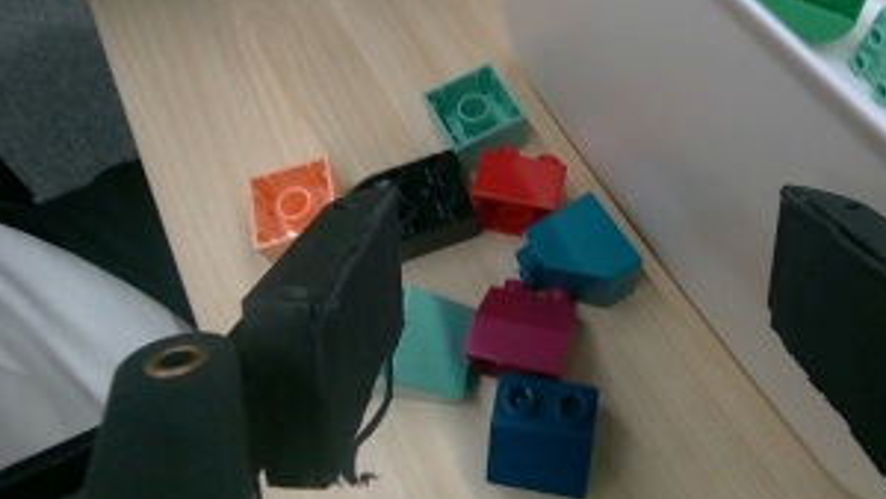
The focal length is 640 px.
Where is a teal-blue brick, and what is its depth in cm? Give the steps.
Position in the image: (580, 246)
Opposite edges: (545, 219), (609, 304)
Size in pixels = sqrt((609 - 545)**2 + (304 - 219)**2) = 106 px
Real size ~ 3.9 cm
Distance from the camera = focal length * real size / size in pixels = 640 * 3.9 / 106 = 23.5 cm
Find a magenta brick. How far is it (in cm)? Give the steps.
Position in the image: (524, 326)
Opposite edges: (471, 326), (574, 331)
Size in pixels = sqrt((574 - 471)**2 + (331 - 326)**2) = 103 px
Real size ~ 3.3 cm
Distance from the camera = focal length * real size / size in pixels = 640 * 3.3 / 103 = 20.5 cm
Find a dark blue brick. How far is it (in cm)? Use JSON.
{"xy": [541, 432], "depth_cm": 19.2}
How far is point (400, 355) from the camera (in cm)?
20.4
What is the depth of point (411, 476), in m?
0.215
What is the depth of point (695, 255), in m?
0.204
